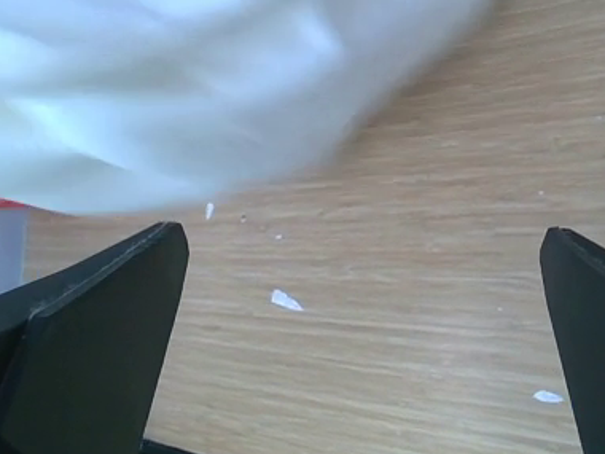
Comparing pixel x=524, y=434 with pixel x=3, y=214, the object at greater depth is pixel x=3, y=214.
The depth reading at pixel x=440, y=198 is 0.443 m.
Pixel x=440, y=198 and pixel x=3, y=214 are 0.672 m apart.
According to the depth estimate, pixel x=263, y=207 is 0.557 m from the camera.
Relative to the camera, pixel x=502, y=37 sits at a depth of 0.412 m.
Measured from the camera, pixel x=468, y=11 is 0.415 m away.
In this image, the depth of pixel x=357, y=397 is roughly 0.487 m.
